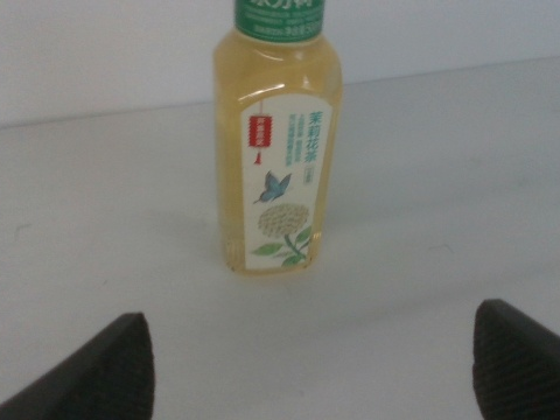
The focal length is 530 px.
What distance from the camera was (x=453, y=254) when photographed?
0.357m

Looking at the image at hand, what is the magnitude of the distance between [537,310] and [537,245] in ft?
0.203

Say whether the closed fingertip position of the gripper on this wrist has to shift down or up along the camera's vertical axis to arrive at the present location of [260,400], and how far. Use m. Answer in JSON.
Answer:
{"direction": "down", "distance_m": 0.066}

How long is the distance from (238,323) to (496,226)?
20.3 centimetres

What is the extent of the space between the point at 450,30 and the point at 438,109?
8.1cm

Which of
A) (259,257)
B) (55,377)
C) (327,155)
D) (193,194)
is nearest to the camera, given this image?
(55,377)

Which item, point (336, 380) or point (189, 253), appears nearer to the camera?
point (336, 380)

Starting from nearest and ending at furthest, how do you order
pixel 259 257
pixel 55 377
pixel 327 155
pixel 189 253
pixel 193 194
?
pixel 55 377 < pixel 327 155 < pixel 259 257 < pixel 189 253 < pixel 193 194

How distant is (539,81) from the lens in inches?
21.72

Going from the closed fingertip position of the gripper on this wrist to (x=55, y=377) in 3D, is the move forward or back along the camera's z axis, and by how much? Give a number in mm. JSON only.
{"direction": "back", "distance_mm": 30}

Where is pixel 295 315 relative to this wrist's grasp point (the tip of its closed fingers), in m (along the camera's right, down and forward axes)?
(0.001, 0.032, 0.194)

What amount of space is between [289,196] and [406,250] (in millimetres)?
114

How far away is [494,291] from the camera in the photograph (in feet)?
1.097

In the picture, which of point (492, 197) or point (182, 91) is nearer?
point (492, 197)

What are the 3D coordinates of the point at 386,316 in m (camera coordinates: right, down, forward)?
(0.064, 0.064, 0.315)

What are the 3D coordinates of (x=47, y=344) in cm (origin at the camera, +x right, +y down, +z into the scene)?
(-12.5, 7.3, 29.1)

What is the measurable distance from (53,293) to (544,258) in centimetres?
31.7

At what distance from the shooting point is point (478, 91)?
52.8 centimetres

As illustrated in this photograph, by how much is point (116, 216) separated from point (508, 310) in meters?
0.306

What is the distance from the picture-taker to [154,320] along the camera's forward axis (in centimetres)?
30.6

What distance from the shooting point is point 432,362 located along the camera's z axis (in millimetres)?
292

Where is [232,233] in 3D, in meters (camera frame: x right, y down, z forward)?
(-0.027, 0.014, 0.308)

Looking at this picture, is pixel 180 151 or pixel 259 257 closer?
pixel 259 257

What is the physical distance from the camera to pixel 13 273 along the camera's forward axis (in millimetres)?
326

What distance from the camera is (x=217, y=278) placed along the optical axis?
1.090 feet

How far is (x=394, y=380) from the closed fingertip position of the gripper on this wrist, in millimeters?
182

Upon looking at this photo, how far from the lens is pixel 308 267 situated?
0.343 metres
